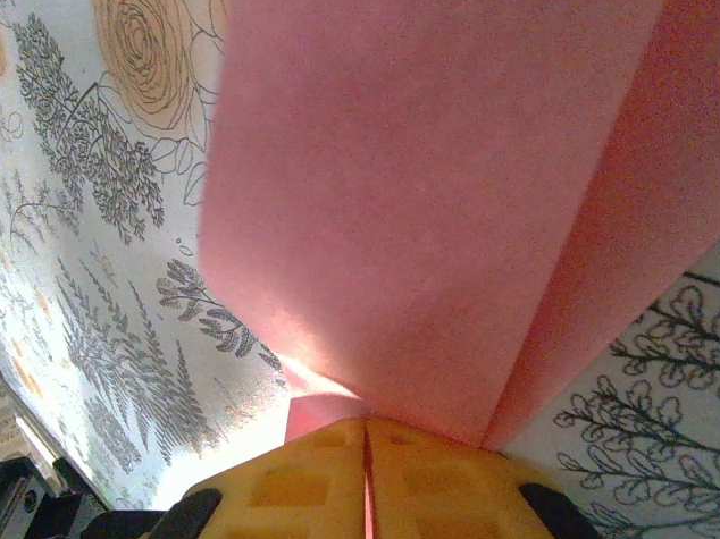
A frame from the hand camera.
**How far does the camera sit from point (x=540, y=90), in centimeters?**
5.1 centimeters

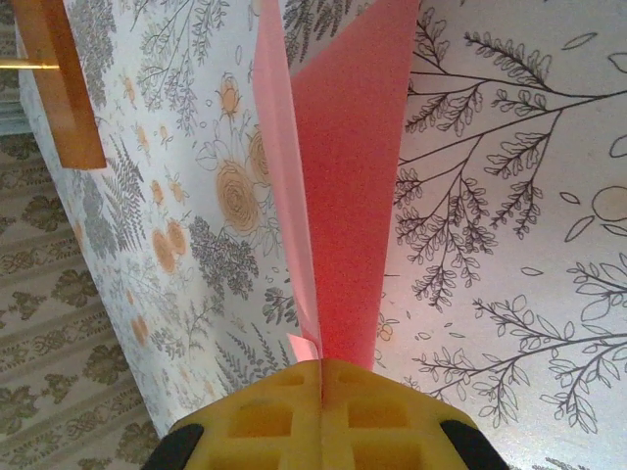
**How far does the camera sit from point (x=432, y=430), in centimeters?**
6.0 centimeters

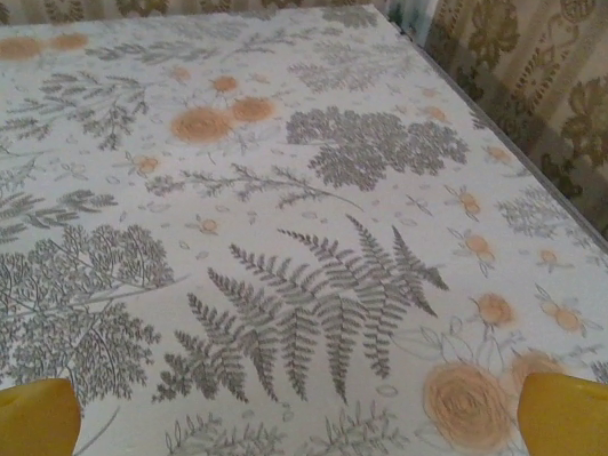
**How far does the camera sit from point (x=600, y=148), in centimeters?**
33.3 centimeters

